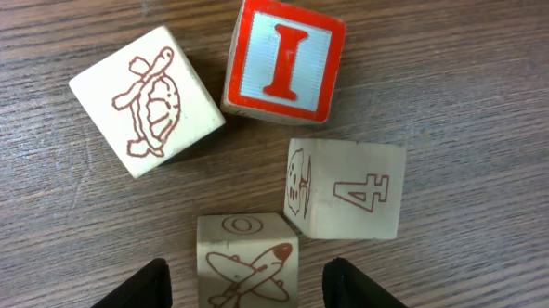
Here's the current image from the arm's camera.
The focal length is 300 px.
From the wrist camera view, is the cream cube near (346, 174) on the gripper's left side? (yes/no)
No.
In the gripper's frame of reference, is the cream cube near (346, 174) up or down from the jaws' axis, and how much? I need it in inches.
1.2 inches up.
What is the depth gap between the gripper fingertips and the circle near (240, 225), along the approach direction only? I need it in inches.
0.5 inches.
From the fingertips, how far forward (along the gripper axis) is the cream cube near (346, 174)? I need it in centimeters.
0.9 centimeters.
